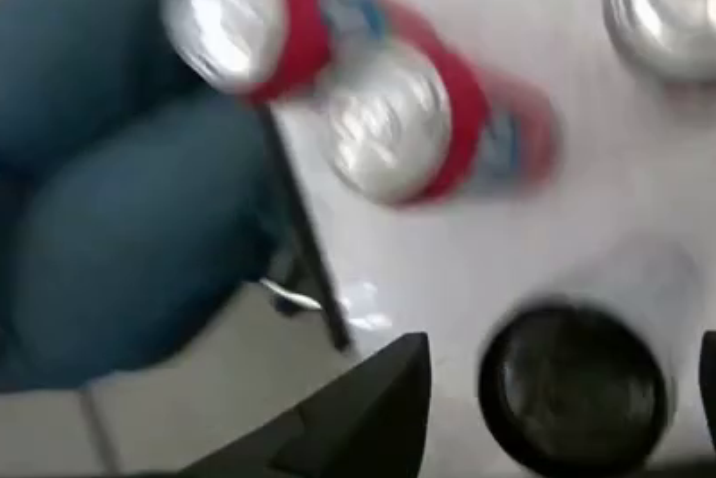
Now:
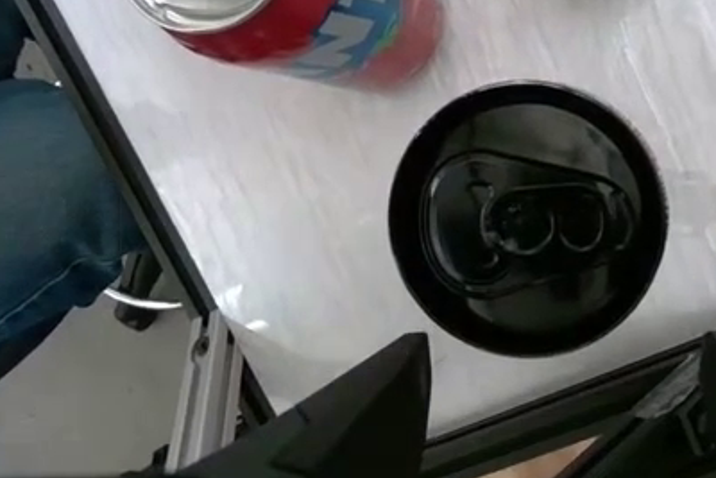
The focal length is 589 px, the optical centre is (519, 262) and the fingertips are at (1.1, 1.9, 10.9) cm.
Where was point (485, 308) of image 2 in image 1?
[537, 439]
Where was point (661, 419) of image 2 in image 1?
out of view
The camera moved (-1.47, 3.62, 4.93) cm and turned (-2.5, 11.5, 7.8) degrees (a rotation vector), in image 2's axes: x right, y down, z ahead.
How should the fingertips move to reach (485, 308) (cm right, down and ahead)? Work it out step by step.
Same point in image 1: (537, 439)
Lens distortion: small
With the camera's turn undone = (537, 439) rotated by (2.5, -11.5, -7.8) degrees = (441, 417)
Parallax in y = 417 - 308 = 109 px
Pixels from centre = 417 - 262 = 155 px
Depth = (focal length * move down - pixels from centre * move ahead) / parallax = (589 * 3.62 - 155 * 4.93) / 109 = (2132.18 - 764.15) / 109 = 1368.03 / 109 = 12.6 cm
Right of the camera = (x - centre x) * depth / focal length = (485 - 519) * 12.6 / 589 = -0.7 cm
Down from the camera = (y - centre y) * depth / focal length = (308 - 262) * 12.6 / 589 = 1.0 cm
Offset = (right, down, depth) - fingertips = (-0.7, 1.0, 12.6) - (1.1, 1.9, 10.9) = (-1.8, -0.9, 1.7) cm
Between the fingers? no
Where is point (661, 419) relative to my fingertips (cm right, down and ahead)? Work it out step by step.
Same point in image 1: out of view, so can't triangulate
Depth by eye ≈ 21.6 cm
Right of the camera = (x - centre x) * depth / focal length = (661 - 519) * 21.6 / 589 = 5.2 cm
Down from the camera = (y - centre y) * depth / focal length = (419 - 262) * 21.6 / 589 = 5.8 cm
Offset = (right, down, depth) - fingertips = (5.2, 5.8, 21.6) - (1.1, 1.9, 10.9) = (4.1, 3.9, 10.7) cm
Between the fingers? no
